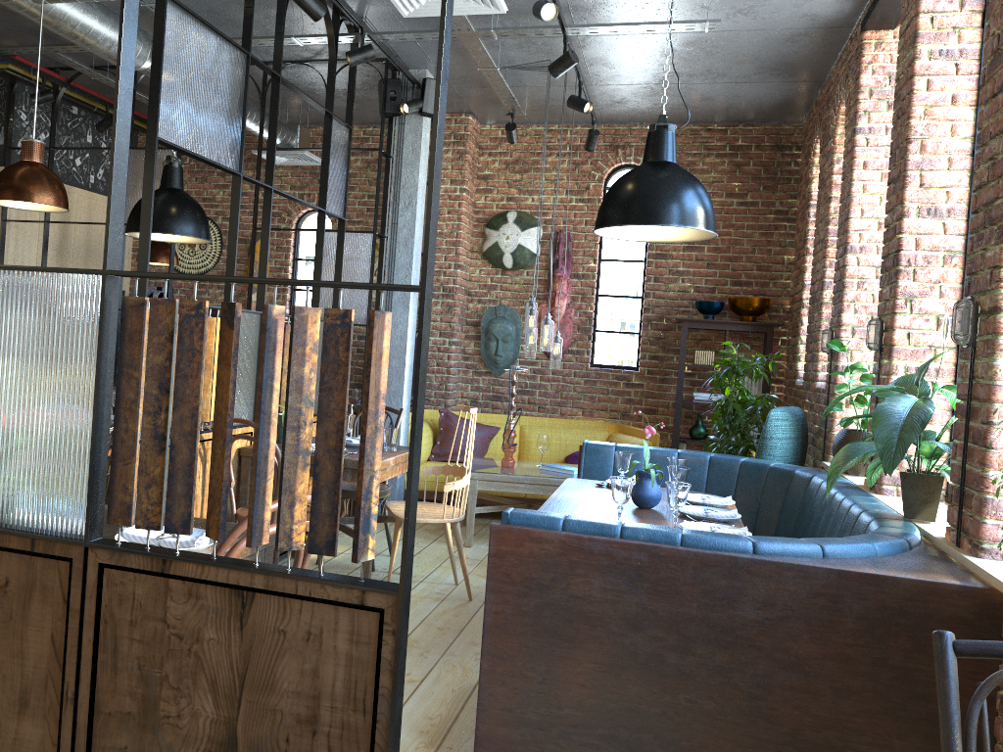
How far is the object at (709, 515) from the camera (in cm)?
370.7
